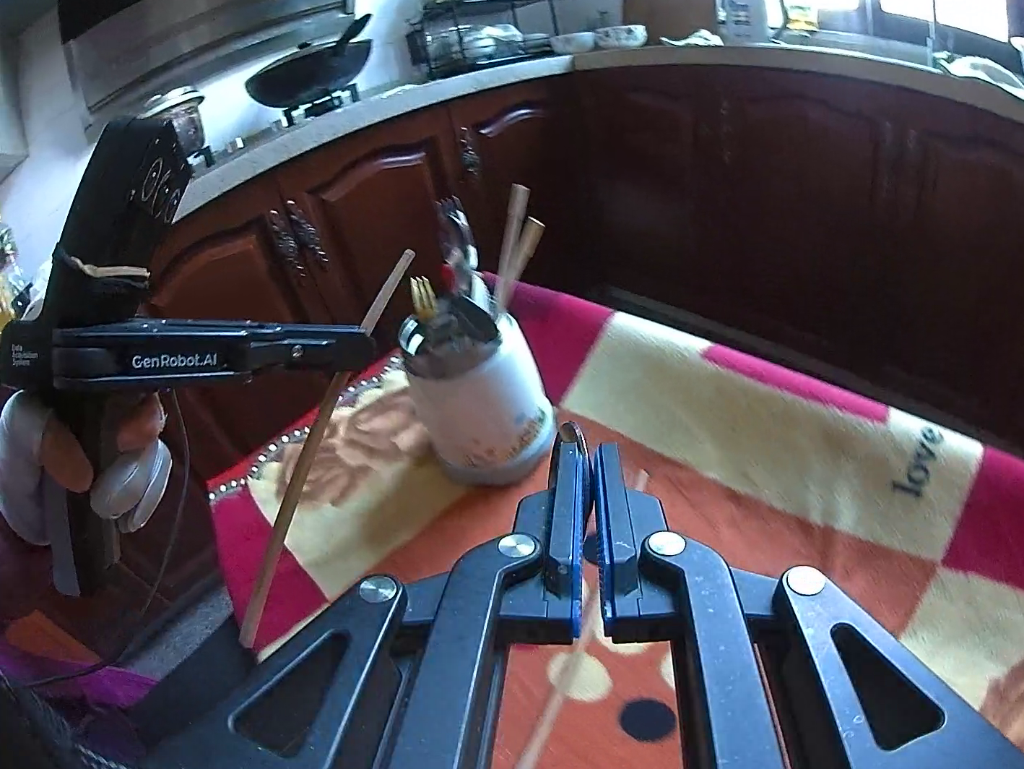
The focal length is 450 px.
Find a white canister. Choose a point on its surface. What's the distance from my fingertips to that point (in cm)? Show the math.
Where the fingertips would meet: at (581, 467), depth ≈ 12.9 cm
White canister: at (487, 419), depth ≈ 30.8 cm
Forward = object depth − fingertip depth = 30.8 − 12.9 = 17.9 cm
Right of the fingertips ≈ -6.5 cm
Down from the fingertips ≈ 1.6 cm
Total distance = √(forward² + right² + down²) = √(17.9² + (-6.5)² + 1.6²) = 19.1 cm
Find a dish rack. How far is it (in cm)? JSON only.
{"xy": [443, 15], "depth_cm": 107.5}
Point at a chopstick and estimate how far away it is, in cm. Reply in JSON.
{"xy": [278, 540], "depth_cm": 17.2}
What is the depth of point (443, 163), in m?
0.880
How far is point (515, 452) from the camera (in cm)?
33.2
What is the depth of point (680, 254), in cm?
115.2
